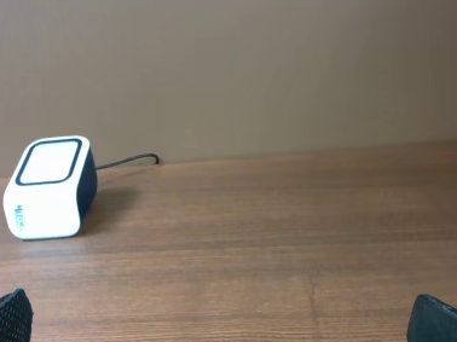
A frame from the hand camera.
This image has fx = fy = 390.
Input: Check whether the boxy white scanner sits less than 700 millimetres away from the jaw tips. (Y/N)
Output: Y.
